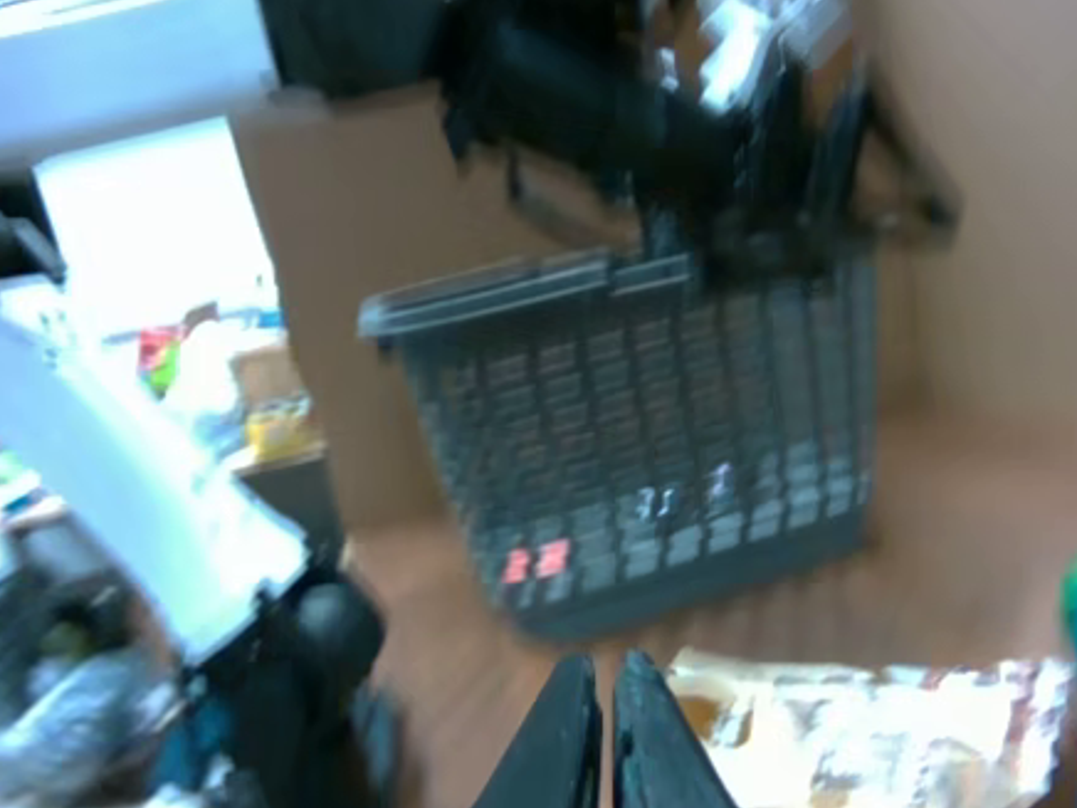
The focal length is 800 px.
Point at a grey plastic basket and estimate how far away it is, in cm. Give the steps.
Pixel: (645, 406)
Edge pixels: (442, 474), (873, 375)
Apparent size = √((873 - 442)² + (474 - 375)²) = 442 px
Real size ≈ 34.4 cm
Depth = focal length · real size / apparent size = 800 · 34.4 / 442 = 62.3 cm
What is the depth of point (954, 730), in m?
0.401
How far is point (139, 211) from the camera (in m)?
2.048
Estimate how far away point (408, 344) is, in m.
0.538
